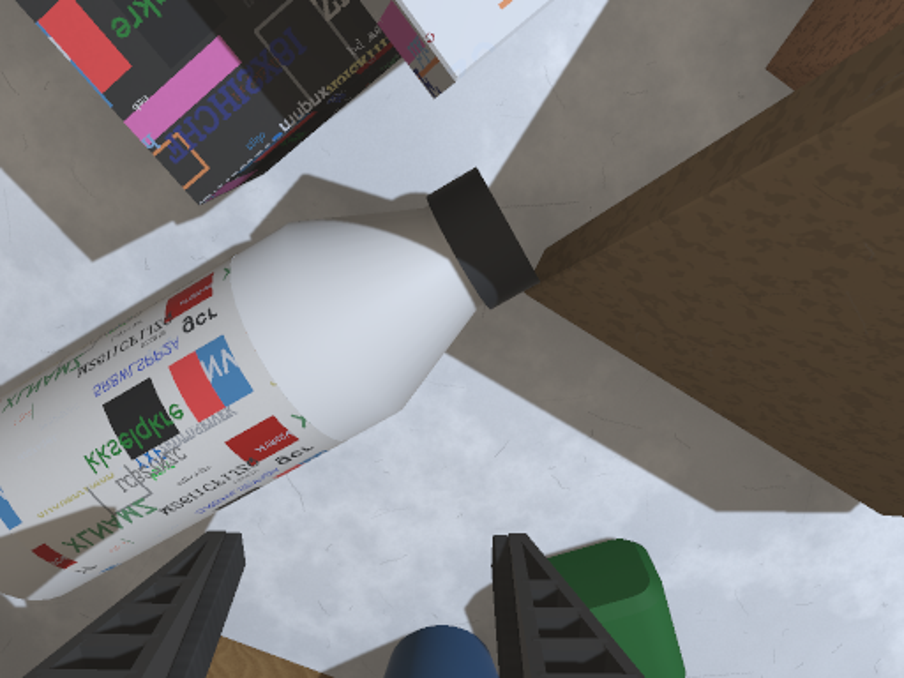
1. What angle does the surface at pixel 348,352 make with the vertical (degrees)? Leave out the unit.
66
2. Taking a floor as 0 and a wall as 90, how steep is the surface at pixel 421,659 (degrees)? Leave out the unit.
80
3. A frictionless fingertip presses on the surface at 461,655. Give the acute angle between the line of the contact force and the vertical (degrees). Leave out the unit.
80
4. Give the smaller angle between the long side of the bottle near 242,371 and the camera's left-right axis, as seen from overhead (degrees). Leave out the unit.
30
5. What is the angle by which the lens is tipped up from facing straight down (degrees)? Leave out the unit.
19
